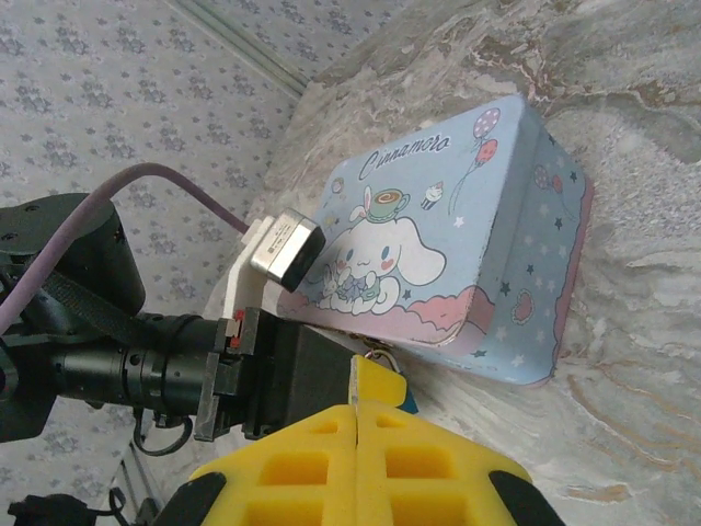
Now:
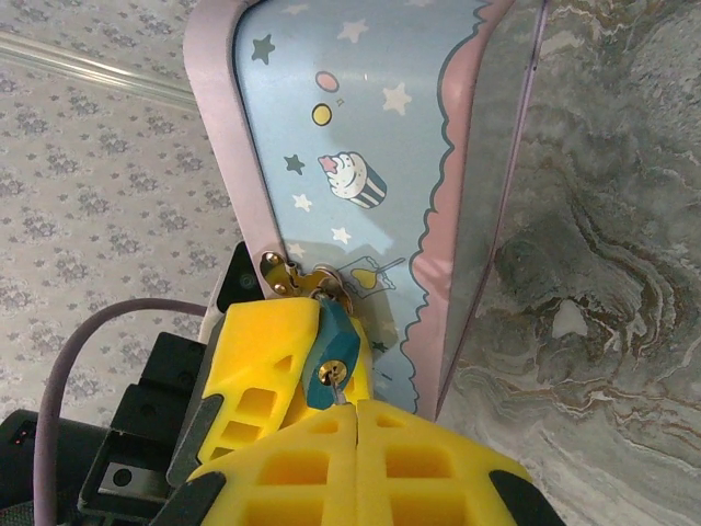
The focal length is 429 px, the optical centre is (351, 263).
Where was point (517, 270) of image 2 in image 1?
hidden
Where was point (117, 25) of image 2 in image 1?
out of view
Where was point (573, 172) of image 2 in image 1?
hidden
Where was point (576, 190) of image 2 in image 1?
hidden
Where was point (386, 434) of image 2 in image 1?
on the gripper
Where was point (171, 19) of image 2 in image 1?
out of view
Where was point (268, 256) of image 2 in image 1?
moved
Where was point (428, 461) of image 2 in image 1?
on the gripper
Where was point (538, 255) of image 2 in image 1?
hidden
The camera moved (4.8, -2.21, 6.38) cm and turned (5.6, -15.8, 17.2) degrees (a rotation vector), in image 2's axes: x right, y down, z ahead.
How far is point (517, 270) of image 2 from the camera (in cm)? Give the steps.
In image 1: hidden, so can't triangulate
Depth by eye ≈ 24.3 cm
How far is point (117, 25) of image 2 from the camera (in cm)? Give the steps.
In image 1: out of view, so can't triangulate
Depth by eye ≈ 67.1 cm
